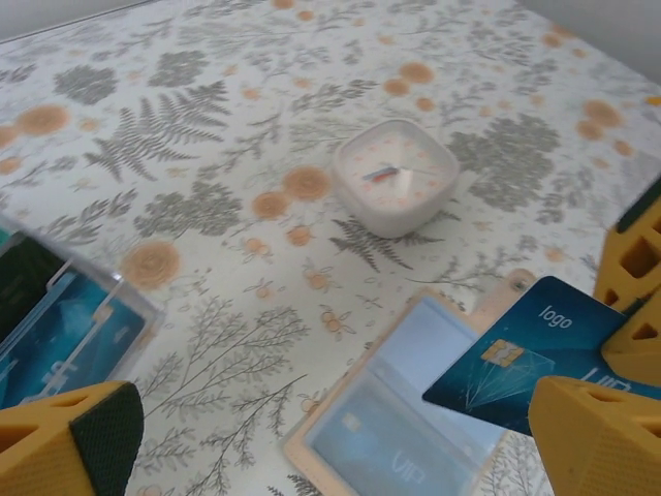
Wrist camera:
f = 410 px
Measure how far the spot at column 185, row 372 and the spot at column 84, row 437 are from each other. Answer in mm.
207
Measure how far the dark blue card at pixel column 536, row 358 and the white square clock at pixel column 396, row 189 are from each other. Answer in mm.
226
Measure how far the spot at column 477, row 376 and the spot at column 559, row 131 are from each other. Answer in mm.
417
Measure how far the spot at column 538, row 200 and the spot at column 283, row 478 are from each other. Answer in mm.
326
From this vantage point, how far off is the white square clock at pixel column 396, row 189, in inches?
13.0
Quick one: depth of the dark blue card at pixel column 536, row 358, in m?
0.121
